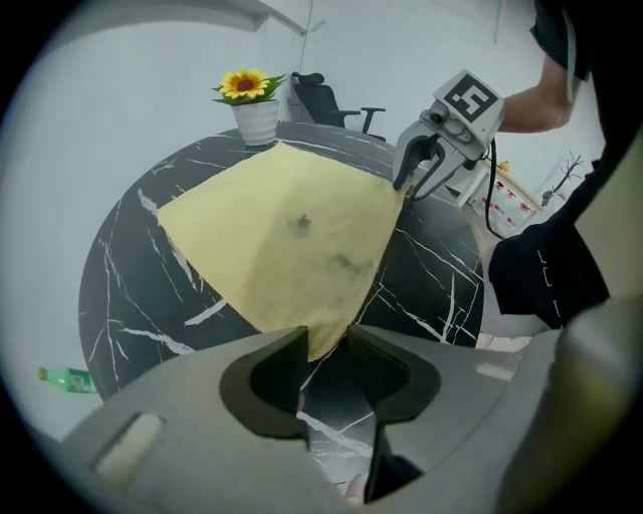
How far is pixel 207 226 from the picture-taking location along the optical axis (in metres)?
0.153

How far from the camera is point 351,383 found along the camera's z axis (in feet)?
0.286

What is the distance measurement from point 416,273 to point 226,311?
0.593ft

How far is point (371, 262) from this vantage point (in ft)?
0.476

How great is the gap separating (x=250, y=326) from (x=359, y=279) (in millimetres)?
99

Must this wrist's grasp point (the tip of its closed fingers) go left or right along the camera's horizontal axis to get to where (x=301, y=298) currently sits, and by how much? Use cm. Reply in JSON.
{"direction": "left", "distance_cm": 2.6}

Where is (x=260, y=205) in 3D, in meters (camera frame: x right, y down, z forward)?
(-0.080, -0.061, 0.178)

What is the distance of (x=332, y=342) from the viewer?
103 millimetres

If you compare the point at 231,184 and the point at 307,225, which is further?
the point at 231,184

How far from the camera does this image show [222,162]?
0.247 metres

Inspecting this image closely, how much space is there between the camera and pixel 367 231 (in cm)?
16.8

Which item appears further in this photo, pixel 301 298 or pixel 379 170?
pixel 379 170

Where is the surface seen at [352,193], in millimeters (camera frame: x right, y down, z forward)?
(40, -86, 207)

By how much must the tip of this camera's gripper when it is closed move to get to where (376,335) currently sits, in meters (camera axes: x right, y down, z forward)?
(0.022, -0.005, -0.031)

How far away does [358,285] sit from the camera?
13.1cm

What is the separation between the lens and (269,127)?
274 mm

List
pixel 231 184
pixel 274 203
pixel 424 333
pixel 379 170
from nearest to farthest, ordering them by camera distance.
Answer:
pixel 424 333 → pixel 274 203 → pixel 231 184 → pixel 379 170

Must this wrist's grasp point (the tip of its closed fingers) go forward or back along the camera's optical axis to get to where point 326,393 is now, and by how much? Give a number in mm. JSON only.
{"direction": "back", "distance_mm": 27}

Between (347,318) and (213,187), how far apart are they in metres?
0.261

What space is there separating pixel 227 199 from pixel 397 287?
0.765 ft

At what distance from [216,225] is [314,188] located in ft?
0.453

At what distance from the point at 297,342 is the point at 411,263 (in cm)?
13.4

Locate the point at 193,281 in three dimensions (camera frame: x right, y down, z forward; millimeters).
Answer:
(-123, 27, 116)

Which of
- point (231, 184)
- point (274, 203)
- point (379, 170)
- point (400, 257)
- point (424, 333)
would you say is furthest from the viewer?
point (379, 170)

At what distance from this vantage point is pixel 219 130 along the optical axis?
647 millimetres

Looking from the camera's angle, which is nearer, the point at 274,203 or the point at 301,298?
the point at 301,298

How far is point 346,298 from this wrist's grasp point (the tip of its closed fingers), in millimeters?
23
